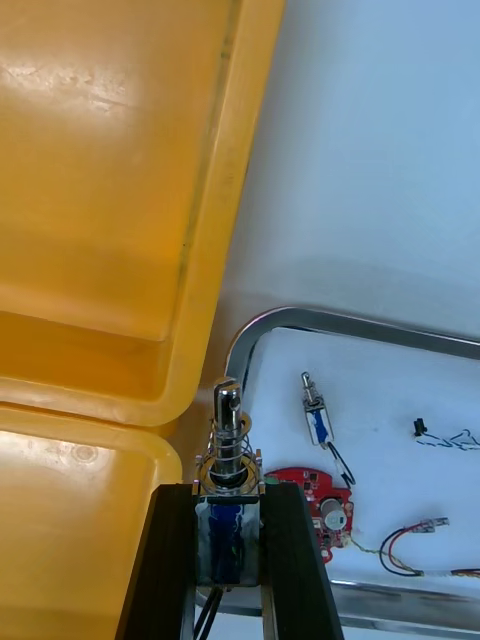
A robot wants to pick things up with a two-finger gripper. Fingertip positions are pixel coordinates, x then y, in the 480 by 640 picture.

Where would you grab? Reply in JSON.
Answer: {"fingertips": [[286, 405], [338, 396]]}

